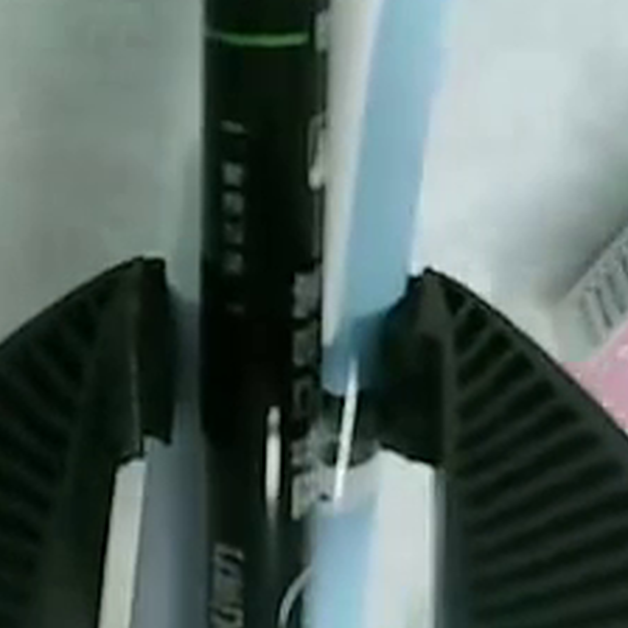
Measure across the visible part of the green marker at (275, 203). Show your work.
True span ≈ 1.1 cm
Edge pixels: (202, 202), (320, 204)
Span in the image = √((320 − 202)² + (204 − 202)²) = 118 px
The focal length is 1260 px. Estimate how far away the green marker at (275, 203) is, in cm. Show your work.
Depth = focal length × true span ÷ span in the image = 1260 × 1.1 ÷ 118 = 11.7 cm
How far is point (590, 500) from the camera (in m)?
0.099
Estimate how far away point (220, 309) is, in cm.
12.5
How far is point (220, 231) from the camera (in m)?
0.123
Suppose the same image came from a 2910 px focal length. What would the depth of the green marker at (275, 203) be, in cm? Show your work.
Depth = focal length × true span ÷ span in the image = 2910 × 1.1 ÷ 118 = 27.1 cm
